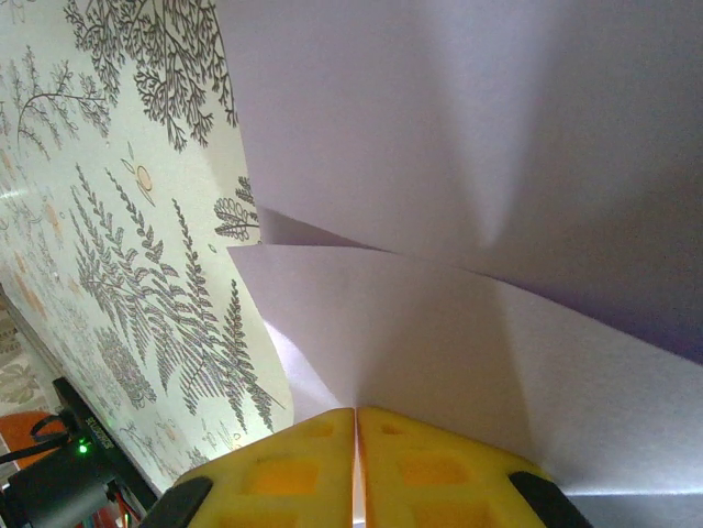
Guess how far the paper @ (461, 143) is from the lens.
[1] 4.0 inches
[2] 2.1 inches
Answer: 2
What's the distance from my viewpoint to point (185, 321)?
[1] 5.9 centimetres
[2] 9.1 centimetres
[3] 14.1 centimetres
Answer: 3
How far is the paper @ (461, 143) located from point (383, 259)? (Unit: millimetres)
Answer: 24 millimetres
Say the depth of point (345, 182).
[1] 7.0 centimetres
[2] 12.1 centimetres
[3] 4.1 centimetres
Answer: 1
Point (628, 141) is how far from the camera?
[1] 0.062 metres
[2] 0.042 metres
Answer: 2
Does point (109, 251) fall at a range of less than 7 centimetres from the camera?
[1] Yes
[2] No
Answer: 2
